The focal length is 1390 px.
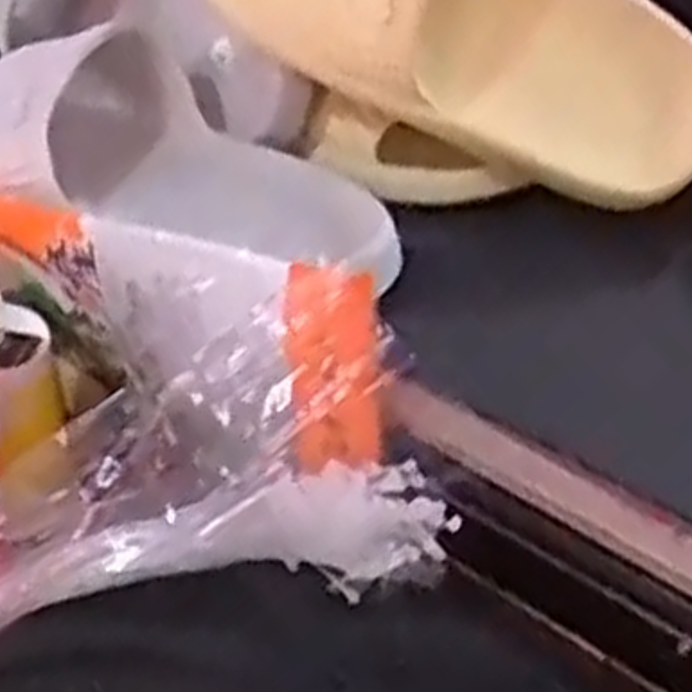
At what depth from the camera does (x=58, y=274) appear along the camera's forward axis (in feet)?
1.79

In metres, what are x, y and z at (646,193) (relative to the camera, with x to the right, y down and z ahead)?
(0.123, -0.063, 0.591)

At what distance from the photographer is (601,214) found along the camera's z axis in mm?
602

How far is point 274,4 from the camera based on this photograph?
56.7 centimetres

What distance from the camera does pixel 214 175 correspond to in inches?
24.04

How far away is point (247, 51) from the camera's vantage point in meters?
0.60

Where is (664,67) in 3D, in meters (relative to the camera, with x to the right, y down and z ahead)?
(0.130, -0.114, 0.590)

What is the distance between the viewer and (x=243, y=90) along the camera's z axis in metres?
0.61

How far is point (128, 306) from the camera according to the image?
1.765ft

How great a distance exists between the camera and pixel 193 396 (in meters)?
0.45

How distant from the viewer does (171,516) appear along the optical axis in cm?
44.8

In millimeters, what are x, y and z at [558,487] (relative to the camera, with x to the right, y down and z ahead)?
(70, 48, 473)

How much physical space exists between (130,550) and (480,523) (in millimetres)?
125

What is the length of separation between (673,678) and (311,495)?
0.13m

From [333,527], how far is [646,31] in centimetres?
25.2
